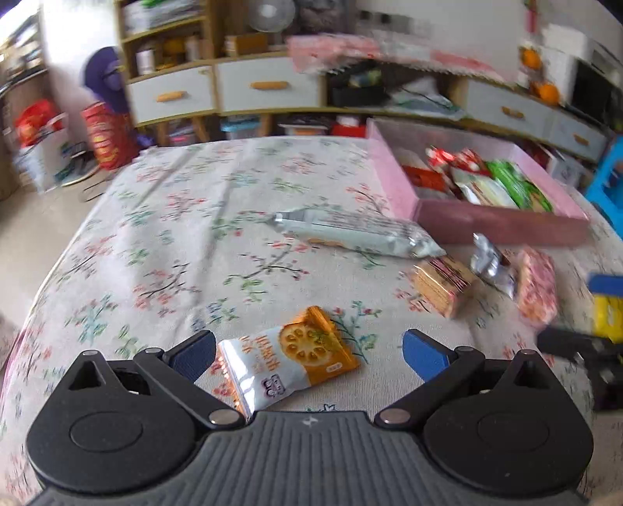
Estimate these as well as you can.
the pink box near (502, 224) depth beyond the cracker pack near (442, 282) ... 39 mm
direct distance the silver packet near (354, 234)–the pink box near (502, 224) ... 146 mm
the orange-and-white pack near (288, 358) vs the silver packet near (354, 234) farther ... The silver packet
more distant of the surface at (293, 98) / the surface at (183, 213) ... The surface at (293, 98)
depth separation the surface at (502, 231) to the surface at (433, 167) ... 71 mm
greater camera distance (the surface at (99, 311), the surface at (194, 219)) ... The surface at (194, 219)
